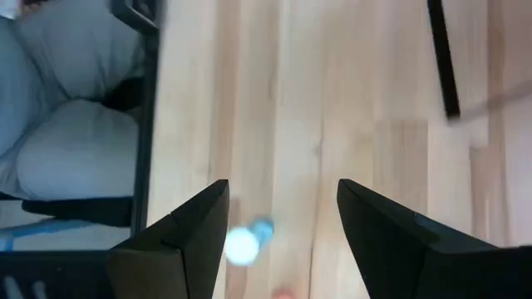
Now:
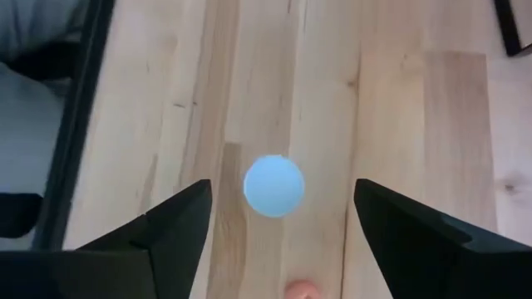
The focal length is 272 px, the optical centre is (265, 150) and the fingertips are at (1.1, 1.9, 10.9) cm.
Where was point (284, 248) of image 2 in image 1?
[271, 269]
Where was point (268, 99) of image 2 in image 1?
[257, 166]
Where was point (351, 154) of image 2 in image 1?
[316, 206]
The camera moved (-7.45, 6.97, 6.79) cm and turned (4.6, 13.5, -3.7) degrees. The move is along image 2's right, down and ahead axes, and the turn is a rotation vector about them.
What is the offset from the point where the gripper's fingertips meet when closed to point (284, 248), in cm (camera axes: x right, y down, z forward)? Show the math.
In image 1: (271, 269)
Lens distortion: small
Without the rotation = (271, 269) rotated by (-4.6, -13.5, 3.7) degrees = (196, 298)
Parallax in x = 196 - 284 = -88 px
Pixels from centre = 196 - 265 = -69 px
Depth = (focal length · move right - pixels from centre · move ahead) / parallax = (272 · (-7.45) - (-69) · 6.79) / (-88) = (-2026.4 - (-468.51)) / (-88) = -1557.89 / (-88) = 17.7 cm
Right of the camera = (x - centre x) · depth / focal length = (284 - 265) · 17.7 / 272 = 1.2 cm
Down from the camera = (y - centre y) · depth / focal length = (248 - 150) · 17.7 / 272 = 6.4 cm
Offset = (right, down, depth) - fingertips = (1.2, 6.4, 17.7) - (1.1, 1.9, 10.9) = (0.1, 4.5, 6.8) cm
If I closed now, would that point be between the fingertips? no
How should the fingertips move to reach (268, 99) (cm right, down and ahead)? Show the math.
In image 1: (257, 166)
Lens distortion: small
Without the rotation = (257, 166) rotated by (-4.6, -13.5, 3.7) degrees = (189, 186)
Parallax in y = 186 - 99 = 87 px
Pixels from centre = 186 - 150 = 36 px
Depth = (focal length · move down - pixels from centre · move ahead) / parallax = (272 · 6.97 - 36 · 6.79) / 87 = (1895.84 - 244.44) / 87 = 1651.4 / 87 = 19.0 cm
Right of the camera = (x - centre x) · depth / focal length = (268 - 265) · 19.0 / 272 = 0.2 cm
Down from the camera = (y - centre y) · depth / focal length = (99 - 150) · 19.0 / 272 = -3.6 cm
Offset = (right, down, depth) - fingertips = (0.2, -3.6, 19.0) - (1.1, 1.9, 10.9) = (-0.9, -5.5, 8.1) cm
If I closed now, would that point be between the fingertips? no
